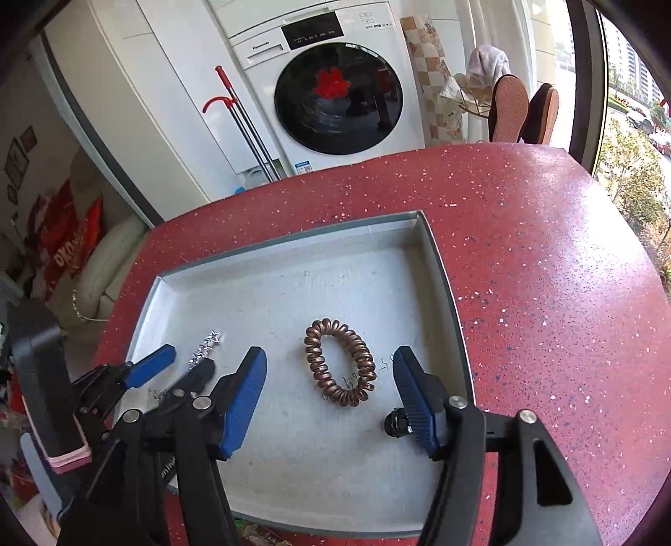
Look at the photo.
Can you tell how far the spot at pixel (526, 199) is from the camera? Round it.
The spot at pixel (526, 199) sits about 8in away.
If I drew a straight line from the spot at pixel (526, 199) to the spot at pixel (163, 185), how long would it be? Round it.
roughly 41in
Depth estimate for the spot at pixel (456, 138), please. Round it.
That's 35in.
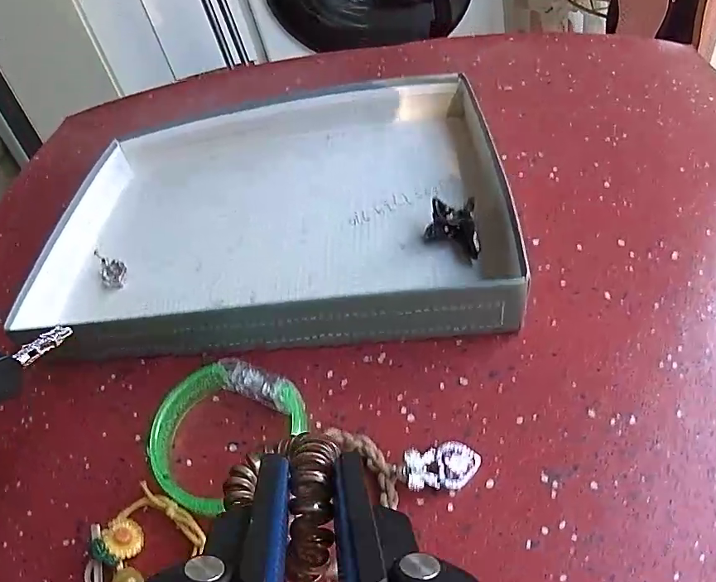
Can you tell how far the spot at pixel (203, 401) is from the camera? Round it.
The spot at pixel (203, 401) sits about 9in away.
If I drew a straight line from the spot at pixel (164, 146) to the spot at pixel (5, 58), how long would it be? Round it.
roughly 34in
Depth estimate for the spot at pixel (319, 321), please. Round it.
That's 9in.
